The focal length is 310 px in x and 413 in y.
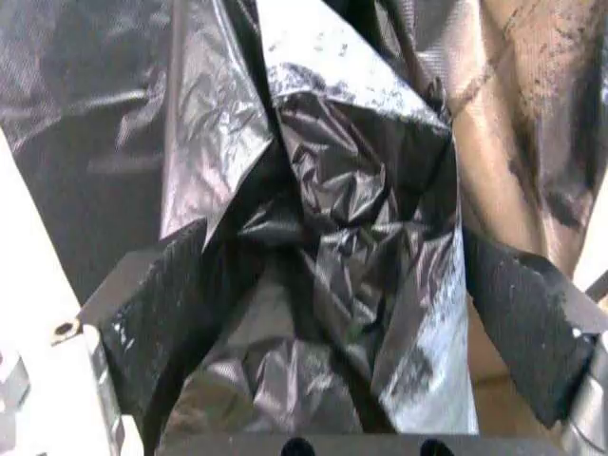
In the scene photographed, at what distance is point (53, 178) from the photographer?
0.181 m

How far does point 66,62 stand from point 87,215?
66 millimetres

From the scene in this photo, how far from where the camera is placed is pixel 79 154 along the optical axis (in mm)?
180

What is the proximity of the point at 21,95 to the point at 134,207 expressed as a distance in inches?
2.83

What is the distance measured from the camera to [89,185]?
185mm

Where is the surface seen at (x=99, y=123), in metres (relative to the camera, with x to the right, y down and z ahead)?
(-0.120, -0.046, 0.179)

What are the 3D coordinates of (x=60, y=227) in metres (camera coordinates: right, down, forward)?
(-0.152, 0.000, 0.190)

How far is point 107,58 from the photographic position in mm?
174

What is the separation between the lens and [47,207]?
0.609 ft

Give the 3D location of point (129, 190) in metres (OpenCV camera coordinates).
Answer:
(-0.108, -0.017, 0.189)

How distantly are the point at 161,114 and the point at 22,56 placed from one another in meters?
0.072

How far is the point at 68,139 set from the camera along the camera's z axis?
17.8 centimetres

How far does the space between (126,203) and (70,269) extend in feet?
0.166

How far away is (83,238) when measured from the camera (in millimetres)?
192

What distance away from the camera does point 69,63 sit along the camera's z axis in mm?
171

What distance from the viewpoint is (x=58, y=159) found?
179mm

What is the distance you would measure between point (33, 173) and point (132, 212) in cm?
5.6

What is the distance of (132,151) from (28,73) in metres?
0.059
